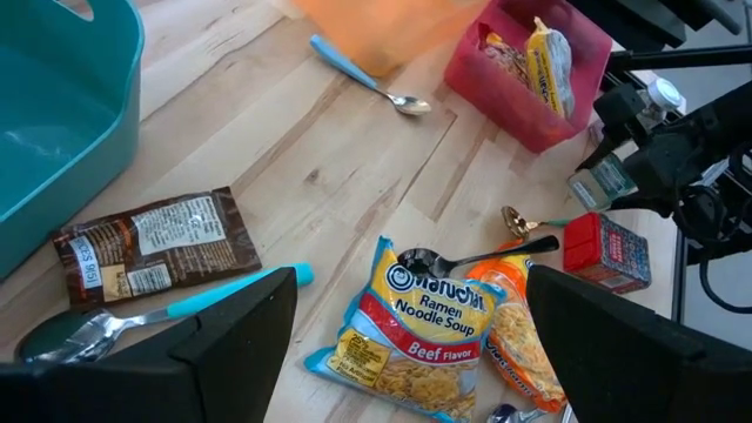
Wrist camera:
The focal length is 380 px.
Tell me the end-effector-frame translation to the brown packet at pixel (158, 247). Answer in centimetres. 17.1 cm left, 6.0 cm down and 15.2 cm forward.
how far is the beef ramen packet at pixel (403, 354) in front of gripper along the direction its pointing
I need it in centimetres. Roughly 13.1 cm.
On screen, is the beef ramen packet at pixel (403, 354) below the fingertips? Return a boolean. True.
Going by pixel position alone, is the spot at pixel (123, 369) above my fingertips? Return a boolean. False.
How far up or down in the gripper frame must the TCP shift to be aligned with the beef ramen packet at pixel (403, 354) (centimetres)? 13.6 cm down.
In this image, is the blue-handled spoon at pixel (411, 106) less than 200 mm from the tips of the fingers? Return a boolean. False
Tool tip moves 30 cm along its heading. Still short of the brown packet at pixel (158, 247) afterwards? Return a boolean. False
